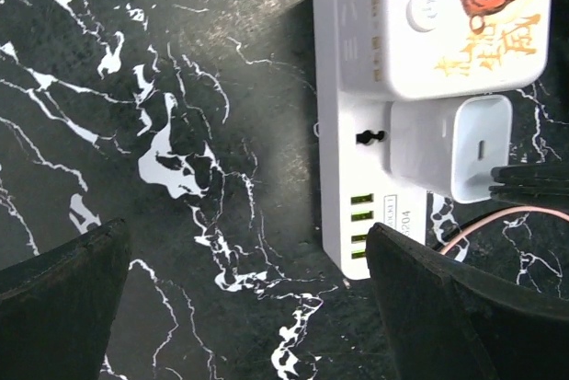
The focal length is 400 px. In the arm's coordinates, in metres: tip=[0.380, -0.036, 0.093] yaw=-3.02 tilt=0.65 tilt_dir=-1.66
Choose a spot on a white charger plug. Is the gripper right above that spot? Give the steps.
White charger plug: at (449, 136)
Going straight down, the gripper lands at: (227, 180)
Offset right in the picture ~ 0.079 m
Offset up in the picture ~ 0.034 m
Picture right, in the arm's axes = (cos(yaw), sin(yaw)) = (cos(-3.02), sin(-3.02)) = (-0.993, -0.121)
Picture up, in the arm's axes = (-sin(yaw), cos(yaw)) = (0.121, -0.993)
Move = offset right * picture right + offset up * picture up = 0.079 * (-0.993, -0.121) + 0.034 * (0.121, -0.993) = (-0.074, -0.043) m
Target = tip + move = (0.380, -0.036) + (-0.074, -0.043) = (0.306, -0.079) m
Distance to move = sqrt((-0.074)**2 + (-0.043)**2) = 0.086 m
Lined up (within 0.02 m)? 0.086 >= 0.02, so no
